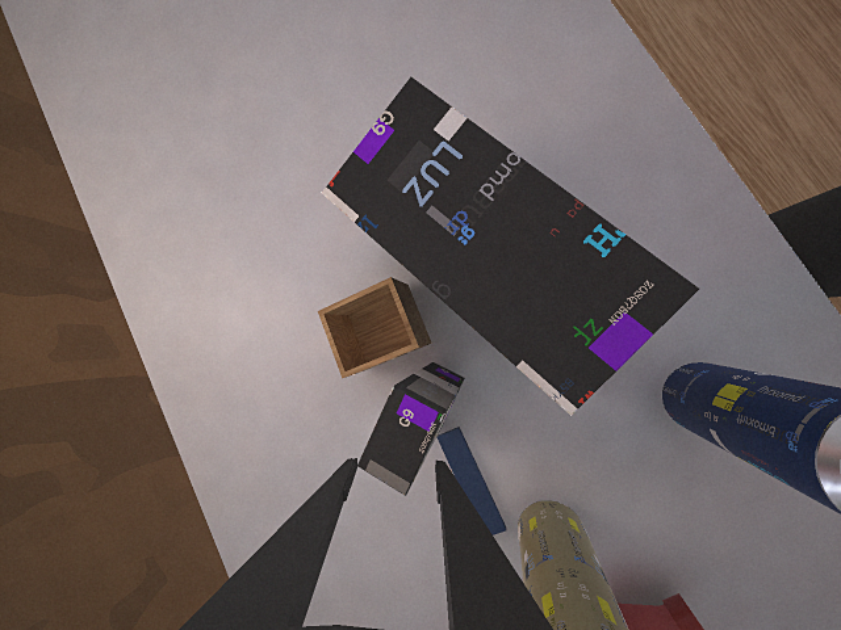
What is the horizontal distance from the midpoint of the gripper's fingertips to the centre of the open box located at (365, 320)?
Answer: 8.3cm.
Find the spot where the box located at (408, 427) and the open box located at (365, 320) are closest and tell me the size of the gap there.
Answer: 1.6cm.
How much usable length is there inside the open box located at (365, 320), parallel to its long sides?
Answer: 6.1cm.
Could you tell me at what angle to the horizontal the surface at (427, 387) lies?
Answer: 90 degrees.
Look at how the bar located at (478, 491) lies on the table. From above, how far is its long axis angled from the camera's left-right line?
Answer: 64 degrees.
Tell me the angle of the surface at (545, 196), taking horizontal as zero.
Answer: 0 degrees.
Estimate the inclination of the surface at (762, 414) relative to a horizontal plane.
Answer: 90 degrees.
